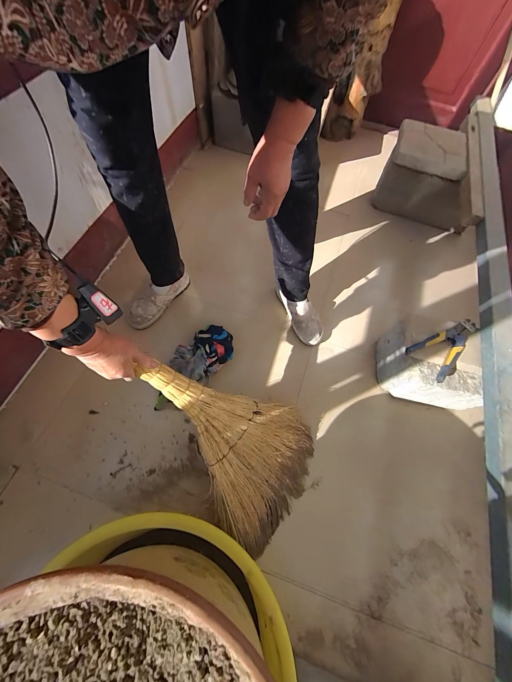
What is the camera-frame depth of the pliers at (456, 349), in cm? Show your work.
Edge pixels: (406, 354), (473, 322)
Real span parallel to the image plane: about 18.1 cm
Apparent span = sqrt((473 - 406)^2 + (354 - 322)^2) = 74 px
Focal length: about 260 px
Depth = focal length * real span / apparent span = 260 * 18.1 / 74 = 63.6 cm
